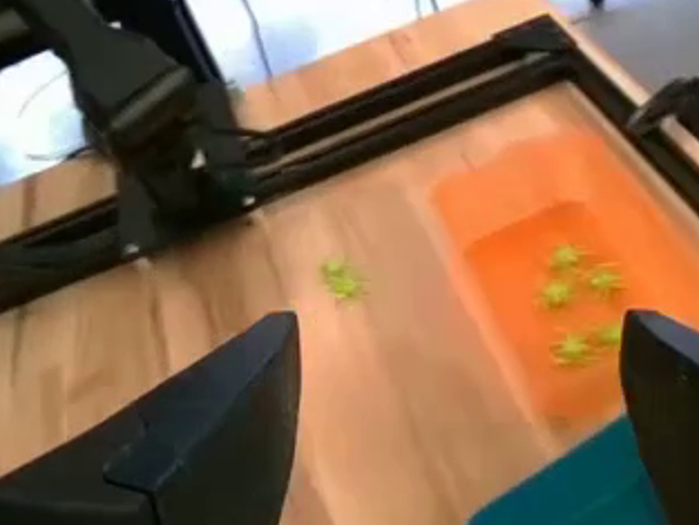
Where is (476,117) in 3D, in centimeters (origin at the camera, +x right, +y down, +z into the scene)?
(11.7, -13.3, 65.0)

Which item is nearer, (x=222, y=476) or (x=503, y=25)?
(x=222, y=476)

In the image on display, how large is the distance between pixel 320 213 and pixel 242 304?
105 mm

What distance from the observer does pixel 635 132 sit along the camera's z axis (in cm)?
55.5

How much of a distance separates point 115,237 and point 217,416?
0.61 meters

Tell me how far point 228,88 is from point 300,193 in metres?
0.20

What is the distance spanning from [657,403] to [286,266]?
51.8 centimetres

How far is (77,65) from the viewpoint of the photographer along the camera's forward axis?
535mm

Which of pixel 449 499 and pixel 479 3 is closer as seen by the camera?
pixel 449 499

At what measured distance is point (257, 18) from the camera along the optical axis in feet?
8.49

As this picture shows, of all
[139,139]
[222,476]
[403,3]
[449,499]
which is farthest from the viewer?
[403,3]

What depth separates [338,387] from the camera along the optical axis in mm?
514

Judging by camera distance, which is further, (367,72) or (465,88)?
(367,72)

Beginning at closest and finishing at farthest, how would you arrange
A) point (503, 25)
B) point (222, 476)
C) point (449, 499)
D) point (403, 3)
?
point (222, 476) → point (449, 499) → point (503, 25) → point (403, 3)

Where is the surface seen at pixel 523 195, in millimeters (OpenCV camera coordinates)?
(141, -54, 573)

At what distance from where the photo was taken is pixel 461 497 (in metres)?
0.44

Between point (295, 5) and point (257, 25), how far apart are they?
0.16 meters

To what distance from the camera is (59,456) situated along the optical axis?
67mm

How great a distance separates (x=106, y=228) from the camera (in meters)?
0.68

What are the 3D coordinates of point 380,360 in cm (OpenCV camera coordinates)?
(2.3, 6.9, 51.8)

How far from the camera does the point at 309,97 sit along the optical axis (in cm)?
73.7

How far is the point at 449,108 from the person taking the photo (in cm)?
65.1

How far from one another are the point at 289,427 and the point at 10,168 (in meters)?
2.50
